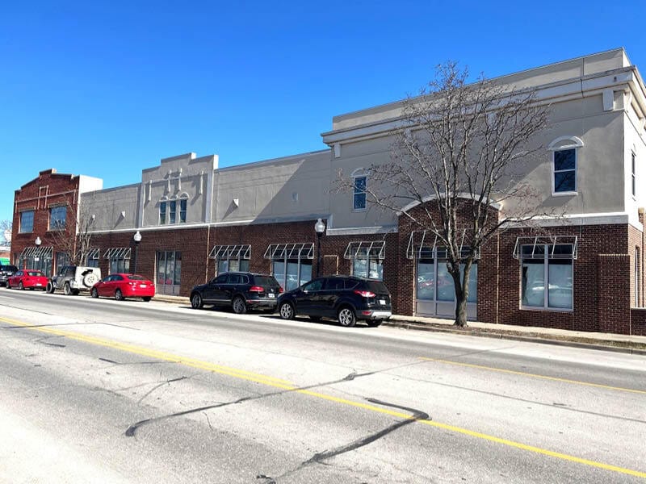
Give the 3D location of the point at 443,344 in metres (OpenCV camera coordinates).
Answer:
(3.13, 2.65, 13.04)

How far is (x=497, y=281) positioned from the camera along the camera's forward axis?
18406 mm

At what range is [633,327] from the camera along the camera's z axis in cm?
1588

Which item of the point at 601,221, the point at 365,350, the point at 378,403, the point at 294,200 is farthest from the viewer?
the point at 294,200

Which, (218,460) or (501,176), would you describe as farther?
(501,176)

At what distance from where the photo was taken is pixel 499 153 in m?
18.3

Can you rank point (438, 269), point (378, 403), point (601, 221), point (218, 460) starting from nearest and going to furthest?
point (218, 460) → point (378, 403) → point (601, 221) → point (438, 269)

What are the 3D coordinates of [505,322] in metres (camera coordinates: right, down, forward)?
(6.61, 2.90, 18.19)

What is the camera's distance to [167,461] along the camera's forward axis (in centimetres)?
443

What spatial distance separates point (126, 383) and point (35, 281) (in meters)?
32.9

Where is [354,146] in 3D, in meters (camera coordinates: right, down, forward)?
(1.47, -4.51, 23.72)

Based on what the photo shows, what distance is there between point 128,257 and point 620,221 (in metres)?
30.3

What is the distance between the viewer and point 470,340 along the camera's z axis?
14.5 m

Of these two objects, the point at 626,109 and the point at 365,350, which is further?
the point at 626,109

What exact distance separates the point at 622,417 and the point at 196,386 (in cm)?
551

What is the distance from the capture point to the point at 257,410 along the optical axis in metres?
5.98

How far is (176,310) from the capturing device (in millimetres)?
20328

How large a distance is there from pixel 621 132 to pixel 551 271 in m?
5.11

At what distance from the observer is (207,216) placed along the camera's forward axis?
3089 centimetres

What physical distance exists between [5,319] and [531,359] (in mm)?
14152

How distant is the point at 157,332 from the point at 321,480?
9.45m

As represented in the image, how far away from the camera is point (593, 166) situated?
56.4 ft

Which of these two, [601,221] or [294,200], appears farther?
[294,200]
